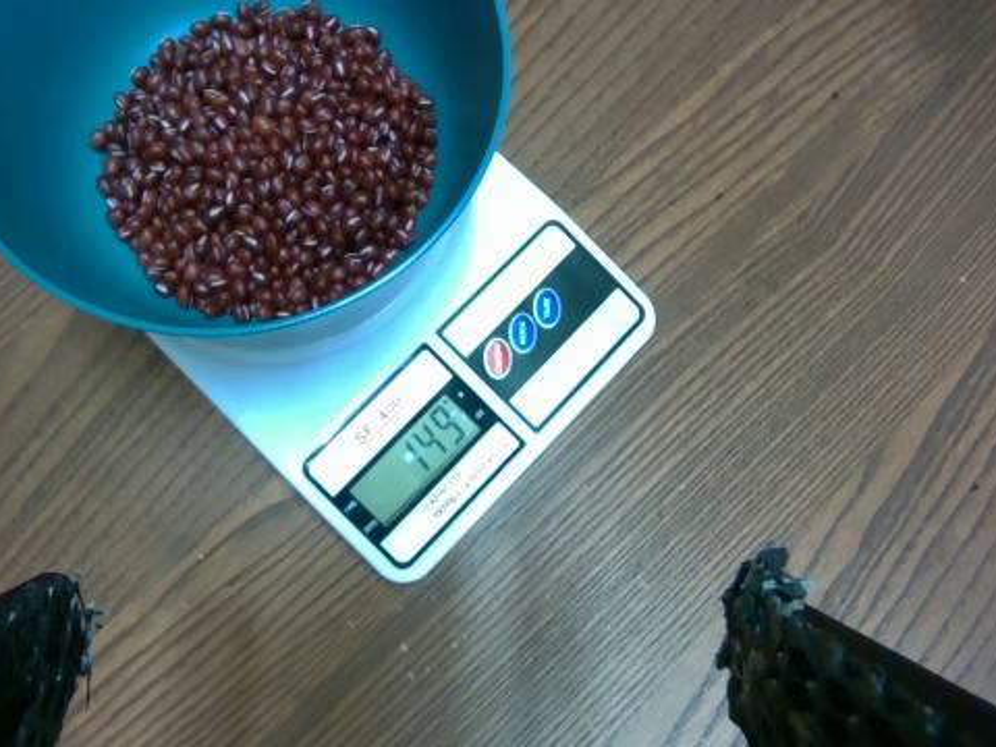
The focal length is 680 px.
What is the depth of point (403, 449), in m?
0.26
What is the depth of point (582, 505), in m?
0.27
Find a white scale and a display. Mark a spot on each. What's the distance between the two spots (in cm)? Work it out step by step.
White scale: at (407, 397), depth ≈ 25.9 cm
Display: at (440, 434), depth ≈ 26.0 cm
Difference across the image ≈ 1.9 cm
Depth difference = 26.0 − 25.9 = 0.1 cm
Distance = √(difference across the image² + depth difference²) = √(1.9² + 0.1²) = 1.9 cm
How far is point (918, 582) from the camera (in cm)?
26.9
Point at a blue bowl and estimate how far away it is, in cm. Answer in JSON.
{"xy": [34, 59], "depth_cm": 22.5}
